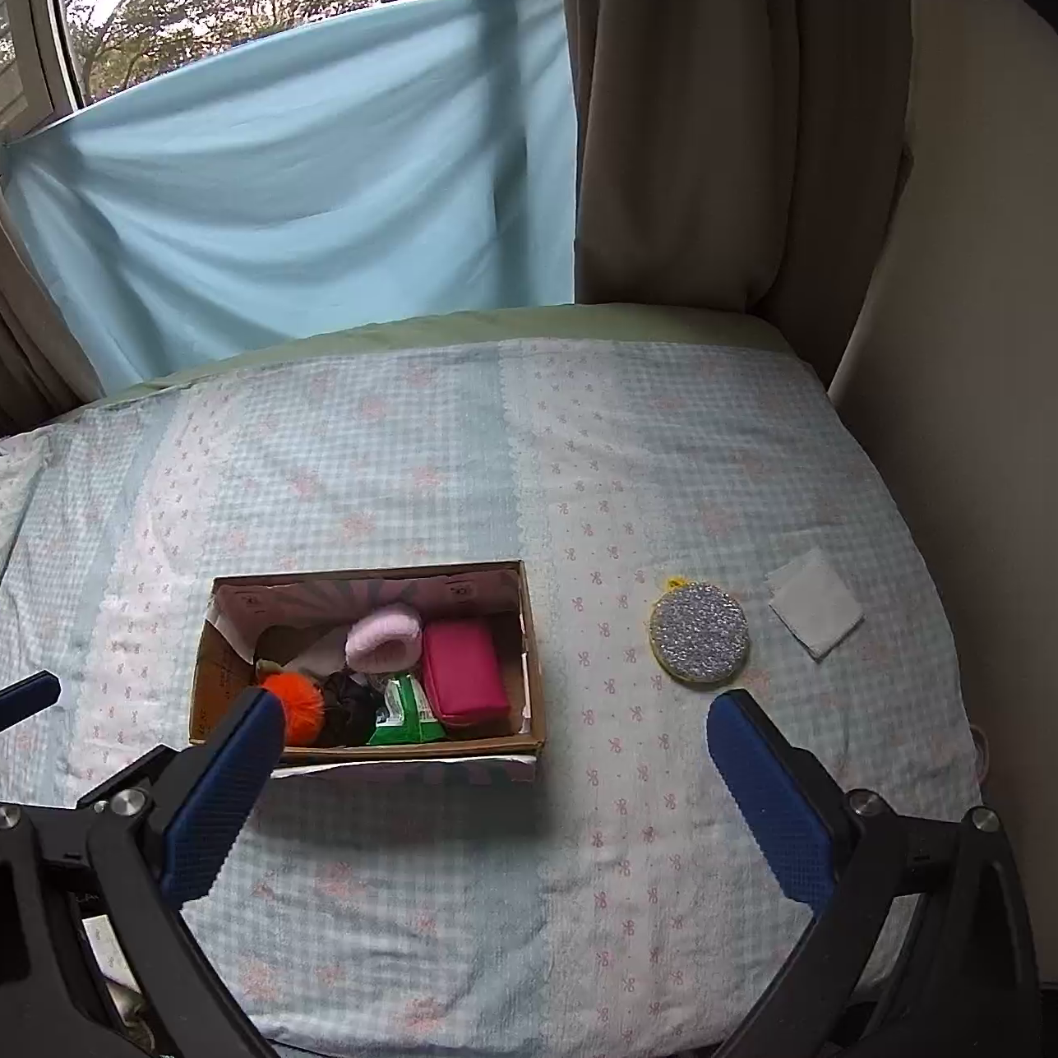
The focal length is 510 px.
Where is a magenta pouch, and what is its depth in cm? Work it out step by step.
Location: (464, 669)
Opposite edges: (448, 620), (474, 725)
Apparent size = √((474 − 448)² + (725 − 620)²) = 108 px
Physical size ≈ 10.2 cm
Depth = focal length × physical size / apparent size = 510 × 10.2 / 108 = 48.2 cm
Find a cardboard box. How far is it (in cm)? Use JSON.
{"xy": [208, 689], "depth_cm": 41.6}
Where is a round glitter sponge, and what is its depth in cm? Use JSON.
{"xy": [699, 635], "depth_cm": 47.5}
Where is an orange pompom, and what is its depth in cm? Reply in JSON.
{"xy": [303, 695], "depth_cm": 43.6}
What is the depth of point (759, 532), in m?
0.545
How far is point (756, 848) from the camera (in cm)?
36.6
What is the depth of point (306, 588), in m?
0.468
